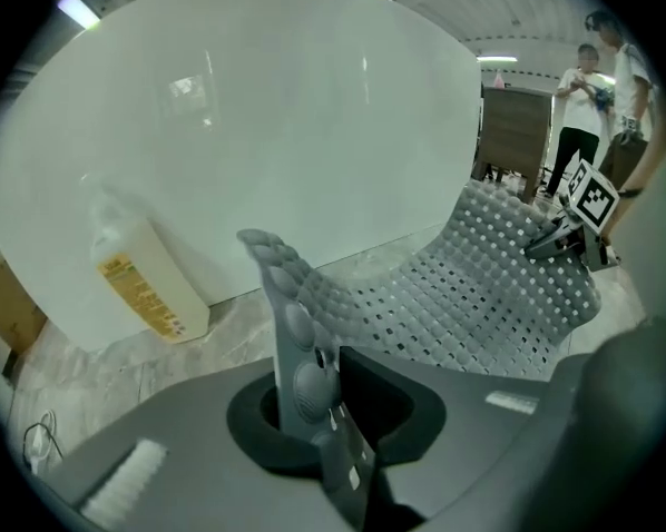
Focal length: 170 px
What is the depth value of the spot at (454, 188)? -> 432 millimeters
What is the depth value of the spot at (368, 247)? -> 415 millimeters
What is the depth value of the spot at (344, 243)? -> 384 millimeters
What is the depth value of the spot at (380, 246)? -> 423 millimeters
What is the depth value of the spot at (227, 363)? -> 222 millimeters
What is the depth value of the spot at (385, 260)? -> 377 millimeters
